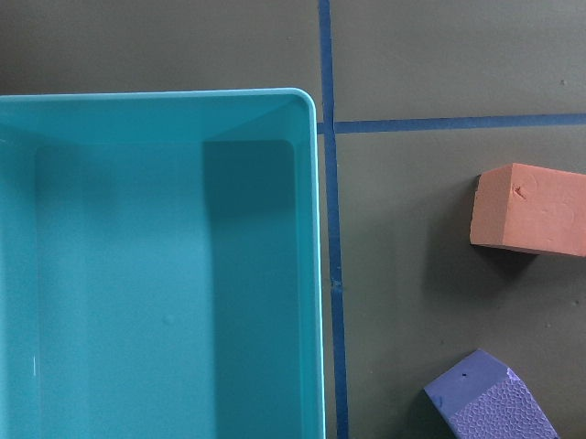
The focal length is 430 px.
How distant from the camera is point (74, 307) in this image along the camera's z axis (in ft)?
1.18

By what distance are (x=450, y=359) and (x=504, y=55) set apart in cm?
27.0

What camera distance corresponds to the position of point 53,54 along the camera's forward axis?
36.6 cm

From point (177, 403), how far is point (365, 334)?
0.17 meters

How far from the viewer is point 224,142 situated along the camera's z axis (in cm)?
36.6

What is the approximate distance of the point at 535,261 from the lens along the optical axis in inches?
14.58

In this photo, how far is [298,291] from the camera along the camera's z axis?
0.36m

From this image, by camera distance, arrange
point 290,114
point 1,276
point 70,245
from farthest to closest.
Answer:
point 70,245, point 1,276, point 290,114

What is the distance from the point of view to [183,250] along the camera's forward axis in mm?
363

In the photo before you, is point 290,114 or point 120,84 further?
point 120,84

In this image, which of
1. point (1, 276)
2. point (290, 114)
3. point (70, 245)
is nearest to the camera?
point (290, 114)

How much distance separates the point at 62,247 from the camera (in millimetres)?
361

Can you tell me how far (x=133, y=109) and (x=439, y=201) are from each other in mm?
255

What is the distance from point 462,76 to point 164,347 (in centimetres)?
34.8

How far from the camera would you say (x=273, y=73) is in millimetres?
369

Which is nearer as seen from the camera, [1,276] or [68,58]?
[1,276]

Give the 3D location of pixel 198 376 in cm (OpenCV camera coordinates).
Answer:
(-8.1, 13.1, 36.2)

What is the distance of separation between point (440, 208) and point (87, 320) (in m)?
0.32

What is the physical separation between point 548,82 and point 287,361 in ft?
1.10

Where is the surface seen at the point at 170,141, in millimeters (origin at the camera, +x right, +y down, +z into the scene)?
(-104, -69, 362)

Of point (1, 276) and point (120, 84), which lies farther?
point (120, 84)

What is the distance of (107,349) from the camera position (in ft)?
1.18

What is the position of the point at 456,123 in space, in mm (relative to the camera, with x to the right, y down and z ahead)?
(142, -86, 371)
